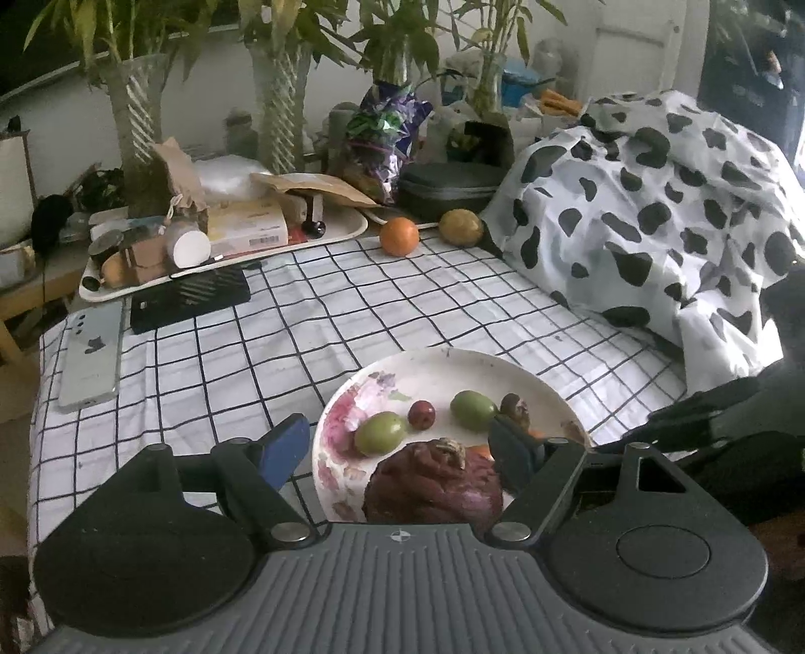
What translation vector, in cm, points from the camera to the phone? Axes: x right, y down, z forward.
[-32.6, 1.9, 29.5]
